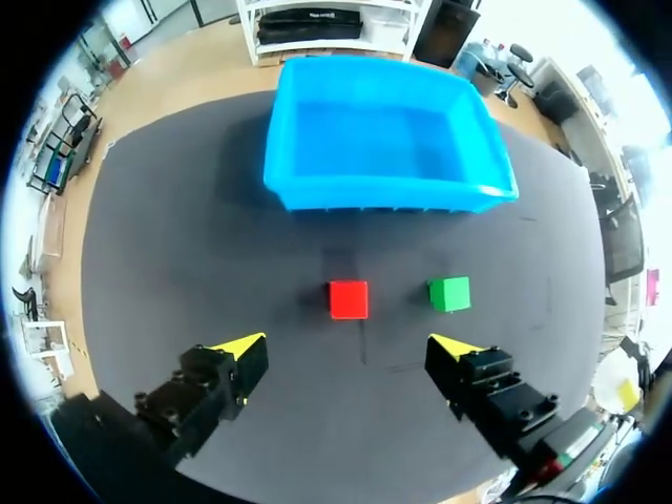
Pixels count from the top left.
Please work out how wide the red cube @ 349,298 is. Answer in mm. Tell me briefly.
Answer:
The red cube @ 349,298 is approximately 32 millimeters in width.
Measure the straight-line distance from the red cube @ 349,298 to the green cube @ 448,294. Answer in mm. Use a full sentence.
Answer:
Between the red cube @ 349,298 and the green cube @ 448,294, the distance is 91 millimeters.
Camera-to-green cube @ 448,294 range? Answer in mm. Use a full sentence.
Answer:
In this image, the depth of the green cube @ 448,294 is roughly 184 millimeters.
